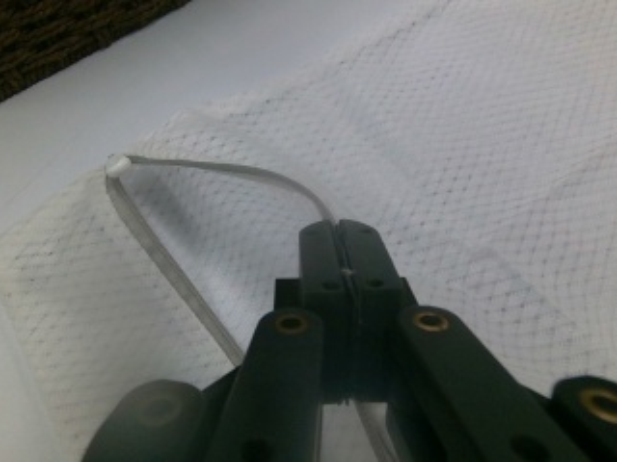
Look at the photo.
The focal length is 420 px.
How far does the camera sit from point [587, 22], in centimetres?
24.8 cm.
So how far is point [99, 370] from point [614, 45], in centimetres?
31.2 cm.
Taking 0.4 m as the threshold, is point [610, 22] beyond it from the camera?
No.
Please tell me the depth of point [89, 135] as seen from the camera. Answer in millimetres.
226 mm.
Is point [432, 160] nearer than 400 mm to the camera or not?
Yes.
